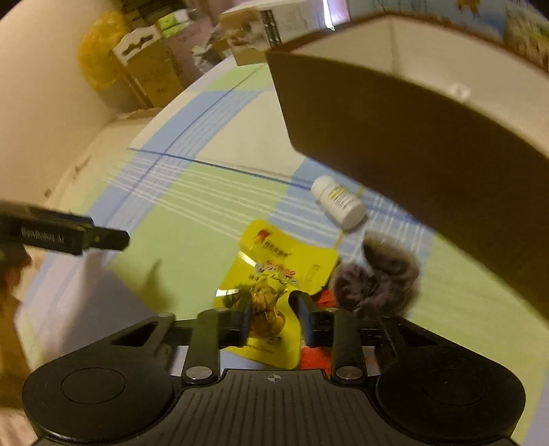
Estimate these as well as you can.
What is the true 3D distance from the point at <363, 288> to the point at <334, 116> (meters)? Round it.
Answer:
0.13 meters
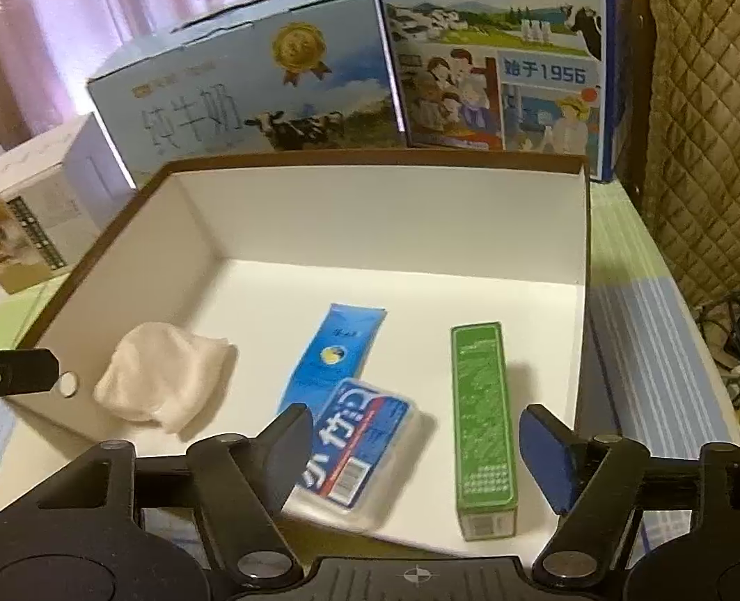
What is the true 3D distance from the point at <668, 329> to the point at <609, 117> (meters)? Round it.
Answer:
0.19 meters
